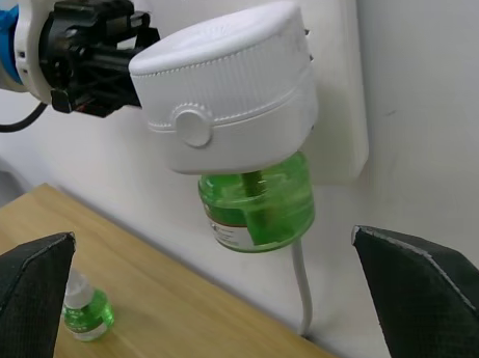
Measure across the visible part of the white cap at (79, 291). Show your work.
Physical size ~ 3.3 cm
Opposite edges: (75, 308), (83, 275)
Size in pixels = sqrt((83 - 75)**2 + (308 - 275)**2) = 34 px
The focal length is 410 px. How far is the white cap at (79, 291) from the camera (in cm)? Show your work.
Distance = focal length * physical size / size in pixels = 410 * 3.3 / 34 = 39.8 cm
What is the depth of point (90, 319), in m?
0.40
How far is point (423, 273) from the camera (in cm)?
7.5
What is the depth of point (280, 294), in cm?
40.0
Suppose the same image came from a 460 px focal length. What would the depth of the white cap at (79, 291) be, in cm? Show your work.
Distance = focal length * physical size / size in pixels = 460 * 3.3 / 34 = 44.6 cm
